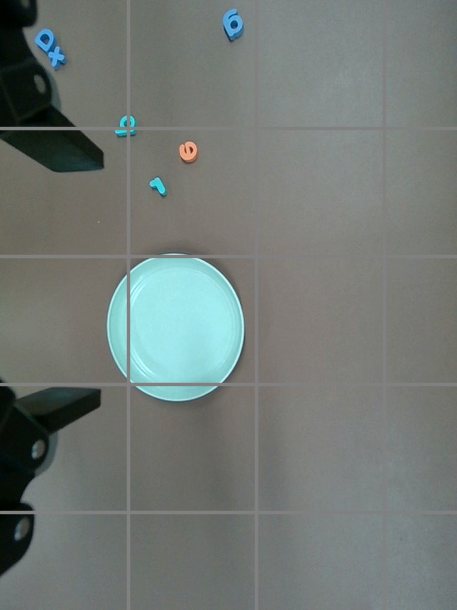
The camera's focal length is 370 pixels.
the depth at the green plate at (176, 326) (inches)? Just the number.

20.4

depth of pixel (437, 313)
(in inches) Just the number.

17.3

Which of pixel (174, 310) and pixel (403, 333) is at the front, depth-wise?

pixel (403, 333)

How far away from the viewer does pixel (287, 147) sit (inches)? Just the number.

18.9

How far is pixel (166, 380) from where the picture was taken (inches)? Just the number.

20.4

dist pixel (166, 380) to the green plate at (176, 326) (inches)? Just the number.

3.1

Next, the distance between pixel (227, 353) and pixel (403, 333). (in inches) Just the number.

8.8

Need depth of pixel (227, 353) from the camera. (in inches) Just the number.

19.5

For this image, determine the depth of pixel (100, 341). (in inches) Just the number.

21.8

